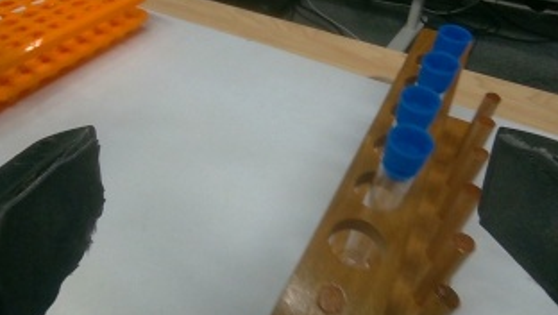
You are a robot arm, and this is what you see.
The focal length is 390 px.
[INFO] width of the blue cap at column 410, row 145: 1.4 cm.
[INFO] the blue cap at column 410, row 145 end-to-end length: 2.2 cm.
[INFO] measured depth of the blue cap at column 410, row 145: 14.8 cm.
